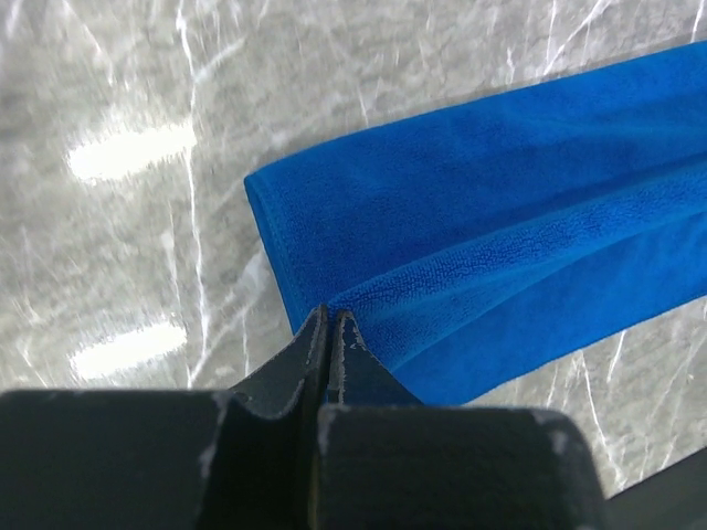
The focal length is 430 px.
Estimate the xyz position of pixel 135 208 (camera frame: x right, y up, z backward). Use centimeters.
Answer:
(-10.0, 2.8, -19.9)

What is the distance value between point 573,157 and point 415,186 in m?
0.10

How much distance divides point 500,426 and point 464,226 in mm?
207

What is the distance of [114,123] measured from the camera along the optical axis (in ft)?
0.62

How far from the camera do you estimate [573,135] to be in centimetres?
24.7

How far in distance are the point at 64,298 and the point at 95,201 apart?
4.8 cm

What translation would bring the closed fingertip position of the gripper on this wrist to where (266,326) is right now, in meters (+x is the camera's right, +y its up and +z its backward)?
(-0.039, -0.013, -0.079)

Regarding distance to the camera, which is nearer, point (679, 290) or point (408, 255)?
point (408, 255)

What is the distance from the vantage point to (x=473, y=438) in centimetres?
3.2

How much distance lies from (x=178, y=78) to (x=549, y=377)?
0.28 m

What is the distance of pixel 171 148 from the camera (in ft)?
0.65

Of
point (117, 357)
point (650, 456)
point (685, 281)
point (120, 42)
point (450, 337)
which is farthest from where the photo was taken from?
point (650, 456)

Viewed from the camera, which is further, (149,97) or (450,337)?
(450,337)

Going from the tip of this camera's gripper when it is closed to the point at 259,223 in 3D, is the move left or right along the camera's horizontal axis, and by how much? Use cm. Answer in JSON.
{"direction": "left", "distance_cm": 4.0}

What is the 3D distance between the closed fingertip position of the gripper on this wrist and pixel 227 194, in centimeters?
9.7

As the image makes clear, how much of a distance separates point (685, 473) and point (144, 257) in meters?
0.44

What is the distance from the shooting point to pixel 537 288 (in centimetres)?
26.4

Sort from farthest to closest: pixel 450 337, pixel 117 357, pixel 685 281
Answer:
1. pixel 685 281
2. pixel 450 337
3. pixel 117 357

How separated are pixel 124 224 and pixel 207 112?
0.213ft

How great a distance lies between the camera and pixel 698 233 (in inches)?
11.40

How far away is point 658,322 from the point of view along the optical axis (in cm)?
31.1

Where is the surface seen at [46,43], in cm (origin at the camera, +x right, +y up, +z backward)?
(-12.6, 9.3, -17.7)

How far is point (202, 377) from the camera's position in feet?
0.74

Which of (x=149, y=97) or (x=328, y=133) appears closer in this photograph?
(x=149, y=97)

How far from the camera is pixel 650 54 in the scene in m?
0.26

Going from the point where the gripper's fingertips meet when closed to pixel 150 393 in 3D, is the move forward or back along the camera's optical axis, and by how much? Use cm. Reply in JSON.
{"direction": "back", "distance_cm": 11.5}

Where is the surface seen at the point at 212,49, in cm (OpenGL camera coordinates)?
(-6.3, 9.9, -19.4)
